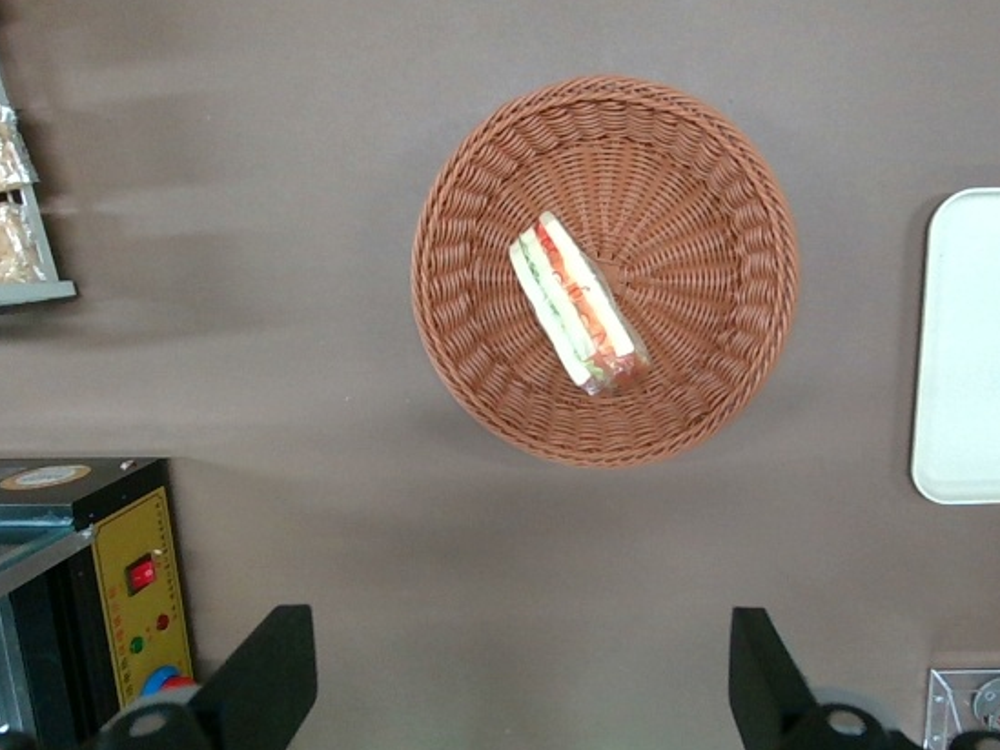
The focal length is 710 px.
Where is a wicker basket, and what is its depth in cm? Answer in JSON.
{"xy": [713, 201], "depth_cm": 56.0}
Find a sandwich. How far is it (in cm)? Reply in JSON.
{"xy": [576, 304], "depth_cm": 49.8}
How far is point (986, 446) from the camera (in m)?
0.606
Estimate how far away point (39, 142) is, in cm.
58.2
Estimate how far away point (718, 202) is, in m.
0.560
